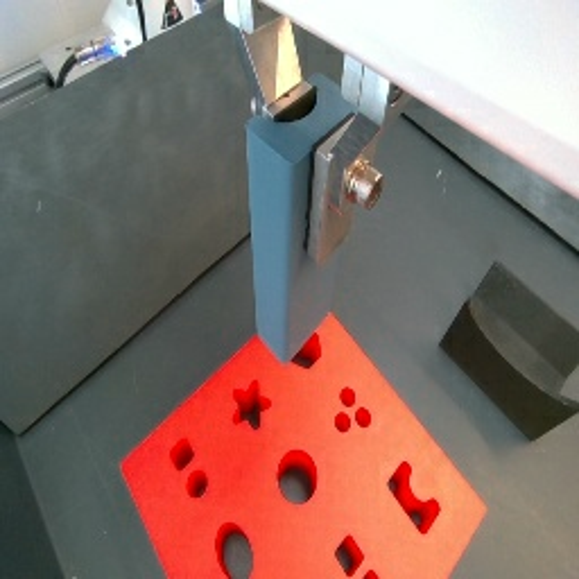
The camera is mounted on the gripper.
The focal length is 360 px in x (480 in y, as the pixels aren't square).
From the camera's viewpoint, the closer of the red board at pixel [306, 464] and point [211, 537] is point [211, 537].
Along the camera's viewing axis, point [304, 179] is 12.4 cm out.
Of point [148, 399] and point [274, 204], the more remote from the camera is point [148, 399].
